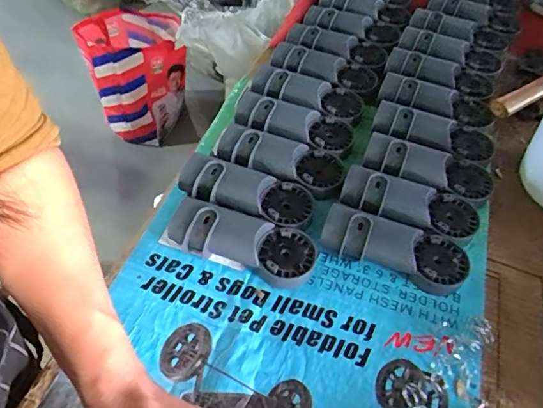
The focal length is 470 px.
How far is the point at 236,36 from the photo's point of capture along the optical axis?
1.279 meters

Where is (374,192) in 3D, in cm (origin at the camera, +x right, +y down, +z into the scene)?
(12.3, -1.3, 56.7)

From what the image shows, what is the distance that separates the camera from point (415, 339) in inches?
19.23

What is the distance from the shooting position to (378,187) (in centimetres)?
56.7

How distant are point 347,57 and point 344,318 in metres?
0.436

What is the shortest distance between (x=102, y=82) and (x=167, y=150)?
30.9cm

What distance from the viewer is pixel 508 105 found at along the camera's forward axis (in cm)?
67.2

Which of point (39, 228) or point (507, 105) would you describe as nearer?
point (39, 228)

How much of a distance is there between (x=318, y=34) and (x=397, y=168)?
294 mm

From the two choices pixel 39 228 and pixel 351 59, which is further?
pixel 351 59

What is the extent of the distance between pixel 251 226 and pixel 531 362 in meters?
0.318

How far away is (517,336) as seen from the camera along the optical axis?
49.8cm

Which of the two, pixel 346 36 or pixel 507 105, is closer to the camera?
pixel 507 105

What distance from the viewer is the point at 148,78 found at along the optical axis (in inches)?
59.22

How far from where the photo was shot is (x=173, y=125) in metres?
1.760

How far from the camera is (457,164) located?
613 millimetres

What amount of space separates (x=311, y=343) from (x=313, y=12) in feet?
1.913

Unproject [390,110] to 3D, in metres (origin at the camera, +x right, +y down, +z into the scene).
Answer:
(0.164, -0.130, 0.656)

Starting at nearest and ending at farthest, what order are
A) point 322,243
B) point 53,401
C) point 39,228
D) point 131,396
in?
1. point 131,396
2. point 39,228
3. point 53,401
4. point 322,243

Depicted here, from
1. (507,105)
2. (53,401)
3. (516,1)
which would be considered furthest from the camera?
(516,1)

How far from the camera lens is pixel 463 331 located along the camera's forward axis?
1.597ft

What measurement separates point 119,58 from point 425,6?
0.965 meters

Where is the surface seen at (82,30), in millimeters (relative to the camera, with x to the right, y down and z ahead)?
(-583, -536, 1464)
